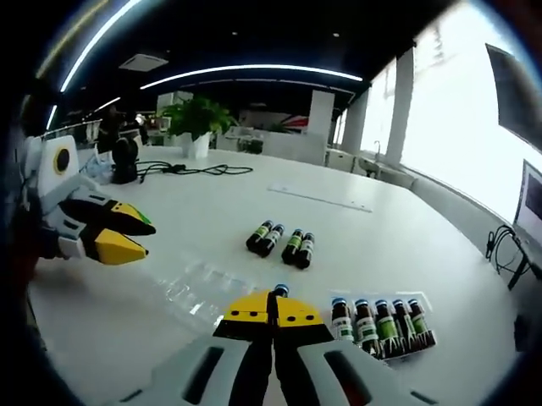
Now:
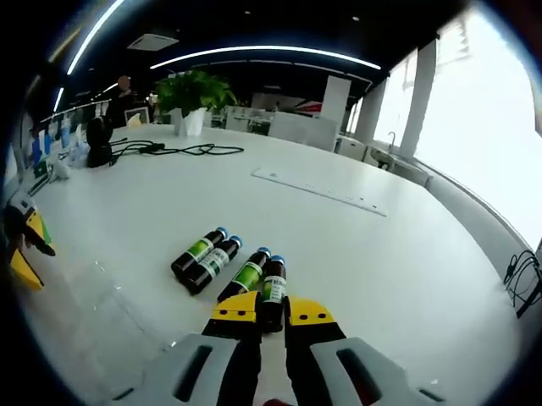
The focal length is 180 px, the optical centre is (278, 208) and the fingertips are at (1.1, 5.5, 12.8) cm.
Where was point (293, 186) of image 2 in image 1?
[303, 196]
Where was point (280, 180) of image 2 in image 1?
[291, 192]
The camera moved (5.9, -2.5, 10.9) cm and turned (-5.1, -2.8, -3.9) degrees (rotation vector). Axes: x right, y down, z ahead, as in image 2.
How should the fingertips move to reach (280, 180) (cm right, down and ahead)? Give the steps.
Same point in image 1: (291, 192)
Lens distortion: small
Without the rotation = (291, 192) rotated by (5.1, 2.8, 3.9) degrees = (302, 177)
Shift in x = 302 − 280 = 22 px
Pixels from centre = 302 − 278 = 24 px
Depth = (focal length × move right − pixels from centre × move ahead) / shift = (180 × 5.9 − 24 × 10.9) / 22 = (1062 − 261.6) / 22 = 800.4 / 22 = 36.4 cm
Right of the camera ≈ 0.4 cm
Down from the camera ≈ -5.8 cm
Offset = (right, down, depth) − fingertips = (0.4, -5.8, 36.4) − (1.1, 5.5, 12.8) = (-0.7, -11.3, 23.6) cm
Between the fingers? no
